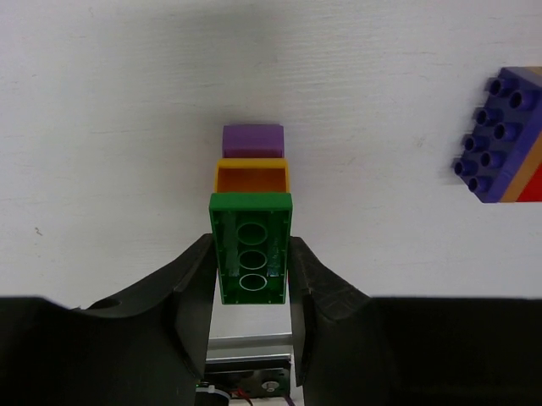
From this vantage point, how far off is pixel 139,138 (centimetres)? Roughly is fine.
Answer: 18 cm
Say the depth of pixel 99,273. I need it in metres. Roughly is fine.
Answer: 0.26 m
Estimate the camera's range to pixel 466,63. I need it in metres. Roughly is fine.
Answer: 0.16 m
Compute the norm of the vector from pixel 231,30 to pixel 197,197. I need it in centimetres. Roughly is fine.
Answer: 10 cm
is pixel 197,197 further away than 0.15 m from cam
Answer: yep
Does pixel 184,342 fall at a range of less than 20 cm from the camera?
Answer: yep
